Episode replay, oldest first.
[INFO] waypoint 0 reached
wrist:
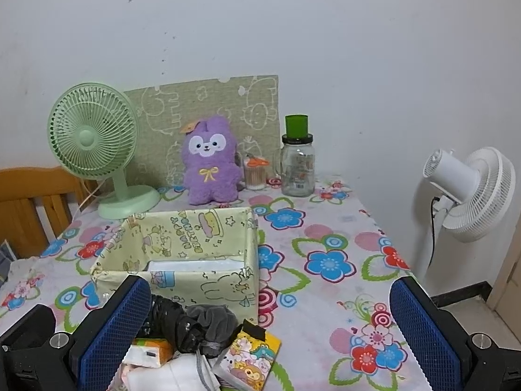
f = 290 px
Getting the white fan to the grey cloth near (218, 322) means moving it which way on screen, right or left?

left

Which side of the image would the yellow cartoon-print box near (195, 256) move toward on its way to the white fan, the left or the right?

right

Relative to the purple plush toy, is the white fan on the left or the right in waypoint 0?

right

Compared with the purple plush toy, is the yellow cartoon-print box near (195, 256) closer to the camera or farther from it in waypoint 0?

closer

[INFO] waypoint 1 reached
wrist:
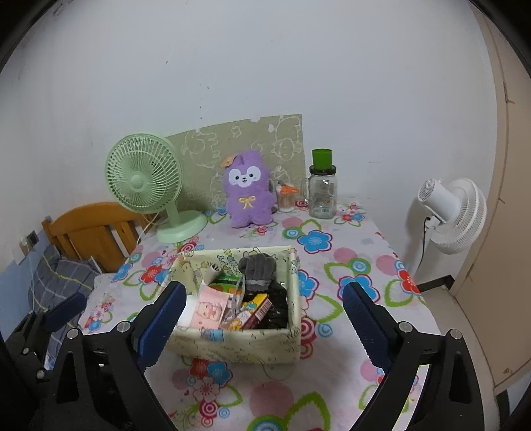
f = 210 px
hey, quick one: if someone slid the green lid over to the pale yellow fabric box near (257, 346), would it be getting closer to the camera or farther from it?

closer

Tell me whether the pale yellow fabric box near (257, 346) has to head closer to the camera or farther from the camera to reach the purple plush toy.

farther

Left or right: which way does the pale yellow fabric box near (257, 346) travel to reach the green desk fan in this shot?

left

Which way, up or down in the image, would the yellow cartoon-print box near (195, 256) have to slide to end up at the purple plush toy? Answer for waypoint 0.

up

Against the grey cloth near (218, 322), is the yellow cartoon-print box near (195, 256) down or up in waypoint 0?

up

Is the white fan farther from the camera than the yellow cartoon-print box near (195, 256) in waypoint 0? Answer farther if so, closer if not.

farther

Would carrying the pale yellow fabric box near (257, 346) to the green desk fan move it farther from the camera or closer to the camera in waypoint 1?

farther

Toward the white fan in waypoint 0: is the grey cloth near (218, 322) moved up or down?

up

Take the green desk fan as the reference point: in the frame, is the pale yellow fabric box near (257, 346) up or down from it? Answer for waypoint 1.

down

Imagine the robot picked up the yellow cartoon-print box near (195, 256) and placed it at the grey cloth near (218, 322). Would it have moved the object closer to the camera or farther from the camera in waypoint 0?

closer

